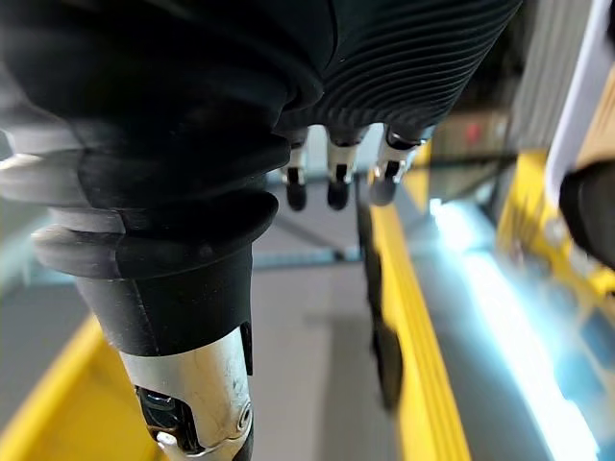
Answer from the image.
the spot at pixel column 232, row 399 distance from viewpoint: 8.7 centimetres.
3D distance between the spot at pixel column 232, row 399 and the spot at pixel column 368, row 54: 10.4 centimetres.
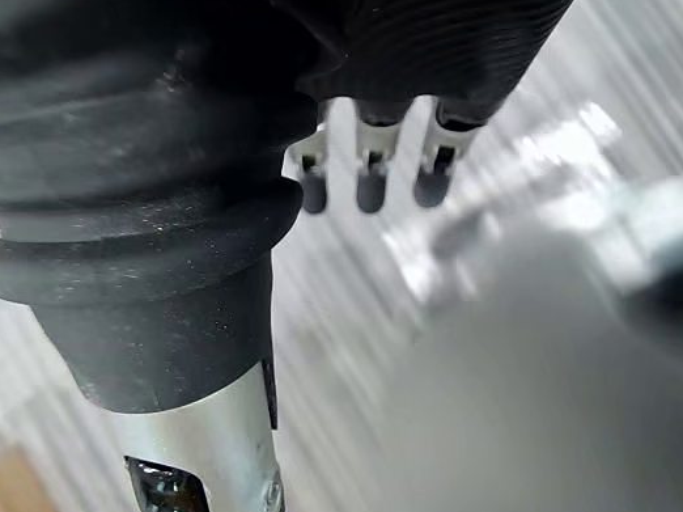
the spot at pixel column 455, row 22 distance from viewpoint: 8.0 centimetres.
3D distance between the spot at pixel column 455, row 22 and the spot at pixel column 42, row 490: 119.9 centimetres.
